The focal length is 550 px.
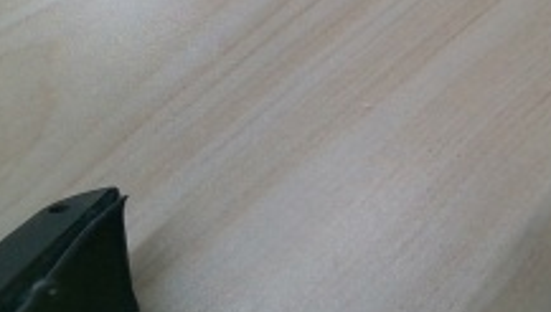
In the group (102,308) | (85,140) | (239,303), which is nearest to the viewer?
(102,308)

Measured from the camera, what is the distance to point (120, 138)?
123mm

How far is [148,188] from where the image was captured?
11.6 cm

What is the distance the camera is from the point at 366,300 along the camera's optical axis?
101 millimetres

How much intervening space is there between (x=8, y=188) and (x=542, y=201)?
0.362 feet

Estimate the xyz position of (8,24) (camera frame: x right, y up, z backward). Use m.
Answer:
(-0.065, 0.032, -0.142)

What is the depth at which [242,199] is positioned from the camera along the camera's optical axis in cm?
11.4

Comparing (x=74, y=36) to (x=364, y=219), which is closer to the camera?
(x=364, y=219)

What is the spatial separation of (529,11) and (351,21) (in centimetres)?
4.4

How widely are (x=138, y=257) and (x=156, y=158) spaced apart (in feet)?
0.073

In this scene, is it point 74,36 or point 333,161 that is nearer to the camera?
point 333,161

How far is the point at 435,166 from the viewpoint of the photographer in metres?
0.114

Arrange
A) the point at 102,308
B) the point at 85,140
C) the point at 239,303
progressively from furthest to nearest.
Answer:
the point at 85,140, the point at 239,303, the point at 102,308

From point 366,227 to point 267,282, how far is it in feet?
0.073

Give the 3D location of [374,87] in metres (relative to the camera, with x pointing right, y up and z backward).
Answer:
(0.023, 0.015, -0.124)

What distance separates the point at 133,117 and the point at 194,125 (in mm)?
14

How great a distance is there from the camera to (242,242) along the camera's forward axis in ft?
0.358

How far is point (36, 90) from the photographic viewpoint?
131 millimetres

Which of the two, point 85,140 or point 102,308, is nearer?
point 102,308

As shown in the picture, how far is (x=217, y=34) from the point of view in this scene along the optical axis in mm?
135

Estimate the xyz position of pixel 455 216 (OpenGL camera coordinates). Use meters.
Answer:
(0.036, -0.012, -0.108)

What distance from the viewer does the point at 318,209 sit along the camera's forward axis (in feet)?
0.365

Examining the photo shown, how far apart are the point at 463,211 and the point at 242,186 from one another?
0.149 ft
